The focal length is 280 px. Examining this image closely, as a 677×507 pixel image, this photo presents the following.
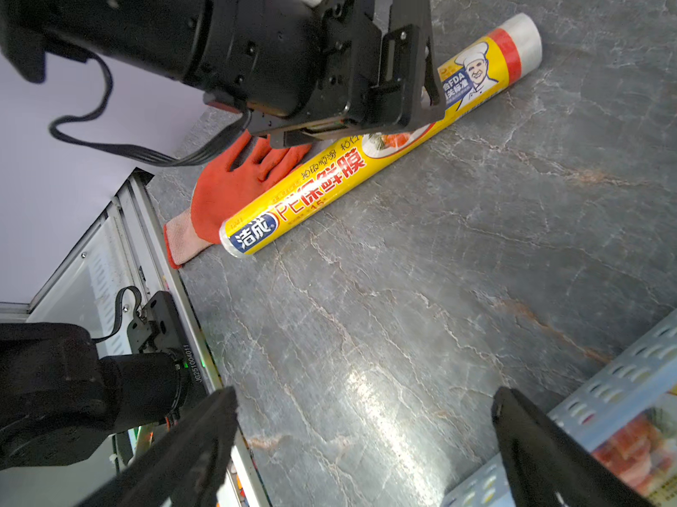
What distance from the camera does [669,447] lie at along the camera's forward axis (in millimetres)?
116

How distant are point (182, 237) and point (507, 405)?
37.8 centimetres

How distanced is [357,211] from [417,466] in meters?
0.187

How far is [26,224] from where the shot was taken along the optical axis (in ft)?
1.473

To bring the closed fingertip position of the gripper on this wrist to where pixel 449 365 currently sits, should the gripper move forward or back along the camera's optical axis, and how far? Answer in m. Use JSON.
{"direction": "forward", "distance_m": 0.102}

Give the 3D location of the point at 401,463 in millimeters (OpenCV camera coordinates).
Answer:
(45, 138, 200)

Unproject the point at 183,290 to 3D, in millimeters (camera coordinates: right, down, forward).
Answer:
(-184, 41, 359)

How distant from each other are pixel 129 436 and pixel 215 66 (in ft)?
1.131

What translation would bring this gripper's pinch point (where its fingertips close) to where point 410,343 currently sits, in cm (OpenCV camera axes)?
(4.7, 1.5, 11.8)

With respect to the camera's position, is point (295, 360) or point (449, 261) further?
point (295, 360)

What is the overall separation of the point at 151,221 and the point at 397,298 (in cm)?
36.6

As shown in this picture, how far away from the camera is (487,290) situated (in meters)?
0.196

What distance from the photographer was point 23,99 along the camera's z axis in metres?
0.356

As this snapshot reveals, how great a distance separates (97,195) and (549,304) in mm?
590

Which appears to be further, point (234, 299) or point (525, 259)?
point (234, 299)

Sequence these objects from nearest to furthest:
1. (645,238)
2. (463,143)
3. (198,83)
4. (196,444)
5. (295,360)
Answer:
(196,444)
(198,83)
(645,238)
(463,143)
(295,360)

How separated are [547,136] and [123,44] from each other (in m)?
0.251

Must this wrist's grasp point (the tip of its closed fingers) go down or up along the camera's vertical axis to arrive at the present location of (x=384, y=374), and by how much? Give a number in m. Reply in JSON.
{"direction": "down", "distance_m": 0.038}

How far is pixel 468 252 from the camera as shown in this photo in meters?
0.207

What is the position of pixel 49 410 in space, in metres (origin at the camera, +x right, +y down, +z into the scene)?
(-0.188, 0.096, 0.204)

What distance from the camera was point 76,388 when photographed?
220mm

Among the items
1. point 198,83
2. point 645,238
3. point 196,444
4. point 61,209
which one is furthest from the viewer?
point 61,209

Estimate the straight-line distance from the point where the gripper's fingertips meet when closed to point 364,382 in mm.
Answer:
138

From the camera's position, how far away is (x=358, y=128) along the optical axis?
15.4 centimetres

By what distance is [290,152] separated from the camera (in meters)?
0.295

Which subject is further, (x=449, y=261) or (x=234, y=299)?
(x=234, y=299)

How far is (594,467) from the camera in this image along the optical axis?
59 mm
